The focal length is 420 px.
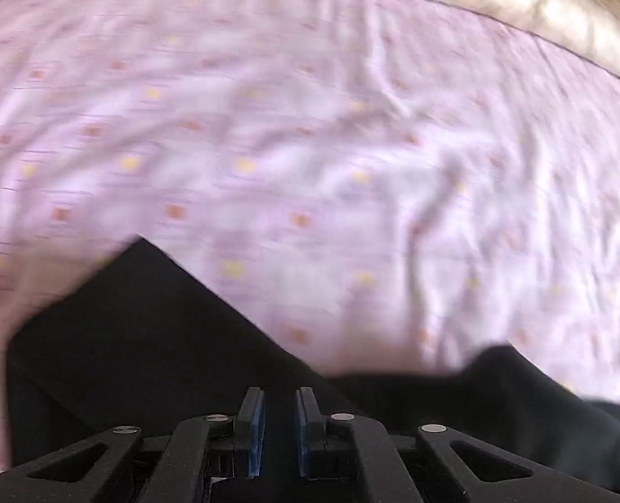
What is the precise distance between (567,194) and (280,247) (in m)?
0.312

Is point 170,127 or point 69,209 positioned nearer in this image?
point 69,209

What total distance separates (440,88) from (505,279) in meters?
0.213

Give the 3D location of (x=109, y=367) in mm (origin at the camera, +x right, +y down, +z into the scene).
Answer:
(-116, 65, 213)

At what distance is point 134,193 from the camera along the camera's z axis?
0.283 meters

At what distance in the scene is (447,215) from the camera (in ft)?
1.065

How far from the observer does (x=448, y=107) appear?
1.272 ft

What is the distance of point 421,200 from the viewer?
327 mm

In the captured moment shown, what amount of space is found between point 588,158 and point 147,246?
19.25 inches

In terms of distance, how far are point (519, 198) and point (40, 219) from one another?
0.406m

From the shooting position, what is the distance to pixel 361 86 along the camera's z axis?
1.224 feet

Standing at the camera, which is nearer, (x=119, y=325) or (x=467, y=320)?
(x=119, y=325)

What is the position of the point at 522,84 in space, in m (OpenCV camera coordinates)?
(0.270, -0.219, 0.450)

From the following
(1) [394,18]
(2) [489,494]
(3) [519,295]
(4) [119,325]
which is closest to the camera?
(2) [489,494]

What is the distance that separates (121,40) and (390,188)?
31.0 cm

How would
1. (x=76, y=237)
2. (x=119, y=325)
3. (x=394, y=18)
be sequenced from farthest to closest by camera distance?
(x=394, y=18), (x=76, y=237), (x=119, y=325)

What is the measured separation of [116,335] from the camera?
0.223m

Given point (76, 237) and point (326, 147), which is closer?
point (76, 237)

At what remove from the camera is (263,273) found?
10.84 inches

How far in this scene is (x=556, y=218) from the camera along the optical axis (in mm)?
357

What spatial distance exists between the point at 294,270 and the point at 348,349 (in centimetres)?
6.4

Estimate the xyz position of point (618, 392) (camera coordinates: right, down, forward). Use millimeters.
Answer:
(290, 118, 290)

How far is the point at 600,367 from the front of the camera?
0.977 feet
